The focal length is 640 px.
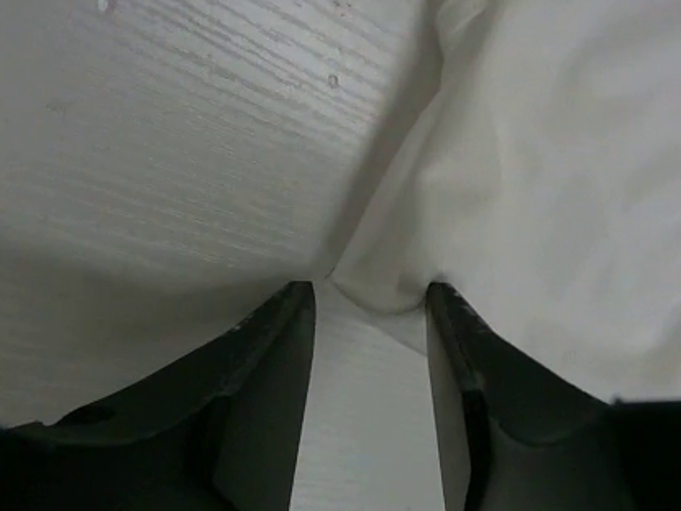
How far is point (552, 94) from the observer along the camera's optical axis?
176mm

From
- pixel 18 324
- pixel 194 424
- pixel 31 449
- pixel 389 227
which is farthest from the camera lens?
pixel 389 227

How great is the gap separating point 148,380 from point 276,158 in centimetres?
6.4

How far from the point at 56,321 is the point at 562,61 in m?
0.14

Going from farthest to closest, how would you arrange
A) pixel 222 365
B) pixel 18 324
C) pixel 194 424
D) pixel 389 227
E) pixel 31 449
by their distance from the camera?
pixel 389 227
pixel 18 324
pixel 222 365
pixel 194 424
pixel 31 449

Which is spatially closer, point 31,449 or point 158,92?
point 31,449

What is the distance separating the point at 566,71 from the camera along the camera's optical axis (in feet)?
0.58

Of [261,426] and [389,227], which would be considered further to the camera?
[389,227]

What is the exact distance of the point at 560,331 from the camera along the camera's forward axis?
204 mm

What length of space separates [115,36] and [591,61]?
13.1cm

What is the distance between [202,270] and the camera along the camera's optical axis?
140mm

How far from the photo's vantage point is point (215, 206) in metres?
0.14

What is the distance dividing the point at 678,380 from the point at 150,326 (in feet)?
0.68

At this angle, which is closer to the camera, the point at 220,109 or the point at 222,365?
the point at 222,365

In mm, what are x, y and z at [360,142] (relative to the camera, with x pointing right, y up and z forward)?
(5, 27, 150)

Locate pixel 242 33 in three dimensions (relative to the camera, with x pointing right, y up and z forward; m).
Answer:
(-0.020, 0.045, 0.130)

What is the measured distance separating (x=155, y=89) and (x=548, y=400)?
0.303 feet

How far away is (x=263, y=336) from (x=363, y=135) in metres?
0.06

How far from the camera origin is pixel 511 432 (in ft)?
0.21

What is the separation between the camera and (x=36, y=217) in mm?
122

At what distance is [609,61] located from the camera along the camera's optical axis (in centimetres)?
18.4

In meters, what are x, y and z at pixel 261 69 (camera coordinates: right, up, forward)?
(-0.016, 0.039, 0.134)

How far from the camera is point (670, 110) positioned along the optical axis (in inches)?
8.05
